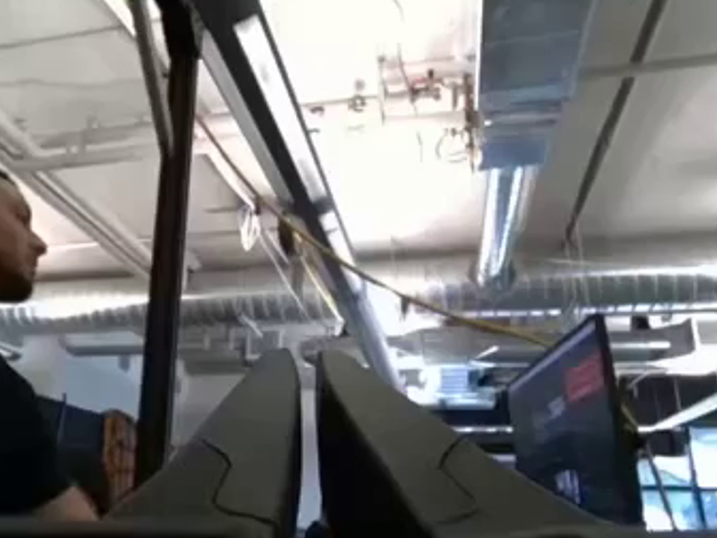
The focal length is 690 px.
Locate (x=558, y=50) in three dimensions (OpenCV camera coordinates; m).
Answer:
(0.640, -0.721, 2.405)

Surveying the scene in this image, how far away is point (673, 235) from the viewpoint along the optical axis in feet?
14.674

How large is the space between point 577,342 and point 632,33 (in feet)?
6.694

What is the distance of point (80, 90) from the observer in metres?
3.063

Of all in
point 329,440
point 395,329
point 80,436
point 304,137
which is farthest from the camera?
point 395,329

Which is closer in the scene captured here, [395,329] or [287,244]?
[287,244]

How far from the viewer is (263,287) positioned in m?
4.899

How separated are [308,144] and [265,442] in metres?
2.159

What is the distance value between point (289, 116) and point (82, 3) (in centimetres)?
123.2

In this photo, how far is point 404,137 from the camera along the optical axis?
3.388 meters

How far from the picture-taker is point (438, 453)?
0.074 metres

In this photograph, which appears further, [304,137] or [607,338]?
[304,137]

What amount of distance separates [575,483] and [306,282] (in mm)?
3673

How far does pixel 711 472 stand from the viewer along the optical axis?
206.20 inches

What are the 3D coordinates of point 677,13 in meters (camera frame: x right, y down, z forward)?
(1.167, -0.954, 2.790)

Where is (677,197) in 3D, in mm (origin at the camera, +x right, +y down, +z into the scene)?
(1691, -390, 4070)

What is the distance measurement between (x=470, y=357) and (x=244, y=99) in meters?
3.815

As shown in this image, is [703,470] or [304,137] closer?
[304,137]

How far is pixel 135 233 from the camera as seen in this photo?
4397mm

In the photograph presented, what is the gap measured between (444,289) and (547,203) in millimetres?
936

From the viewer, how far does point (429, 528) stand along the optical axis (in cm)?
6.3

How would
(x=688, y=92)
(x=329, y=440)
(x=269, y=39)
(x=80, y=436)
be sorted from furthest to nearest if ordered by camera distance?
(x=80, y=436)
(x=688, y=92)
(x=269, y=39)
(x=329, y=440)

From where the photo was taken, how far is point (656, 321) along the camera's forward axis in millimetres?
5138
